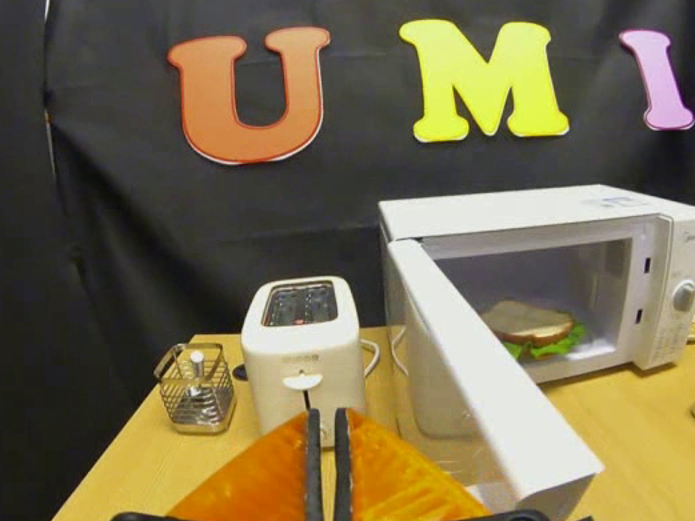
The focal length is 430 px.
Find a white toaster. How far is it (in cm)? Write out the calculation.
Location: (298, 352)
Edge pixels: (246, 369), (362, 357)
Span in pixels = √((362 − 246)² + (369 − 357)²) = 117 px
Actual span ≈ 11.0 cm
Depth = focal length × actual span ÷ span in pixels = 430 × 11.0 ÷ 117 = 40.4 cm
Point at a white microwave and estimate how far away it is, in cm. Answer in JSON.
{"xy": [558, 227], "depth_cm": 39.7}
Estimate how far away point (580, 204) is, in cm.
48.7
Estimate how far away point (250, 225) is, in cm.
77.1
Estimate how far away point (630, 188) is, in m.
0.81
